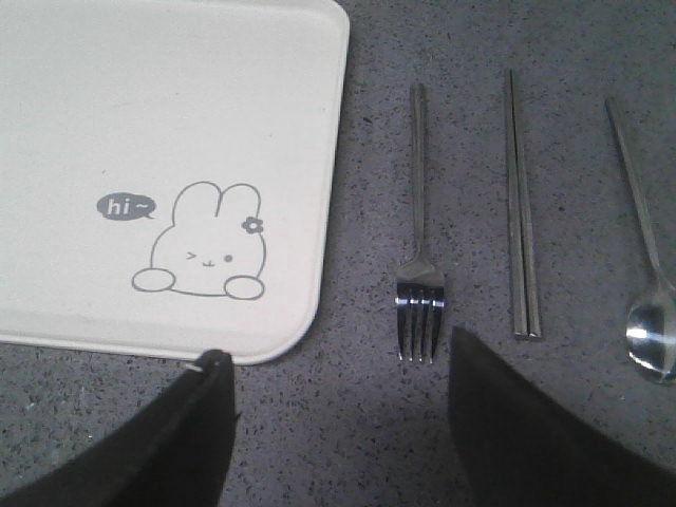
silver fork in view = Yes
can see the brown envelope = No
straight-line distance point 277,76 to the spoon at pixel 655,326 = 0.260 m
